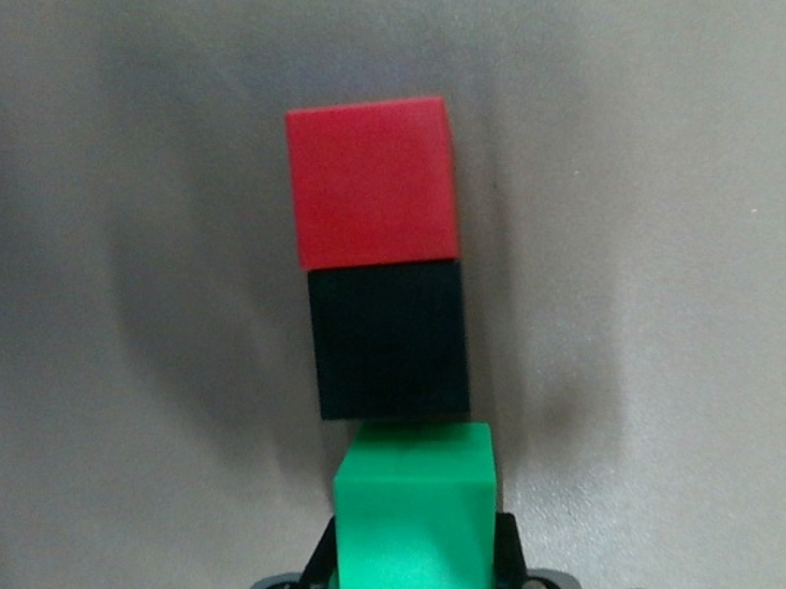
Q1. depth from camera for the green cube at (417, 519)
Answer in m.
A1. Depth: 0.124 meters.

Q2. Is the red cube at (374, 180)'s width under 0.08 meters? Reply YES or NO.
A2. YES.

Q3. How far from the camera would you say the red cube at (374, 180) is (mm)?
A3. Maybe 122 millimeters.

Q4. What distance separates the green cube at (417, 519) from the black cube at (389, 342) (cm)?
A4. They're about 3.9 centimeters apart.

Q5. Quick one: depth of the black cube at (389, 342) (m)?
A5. About 0.127 meters from the camera.

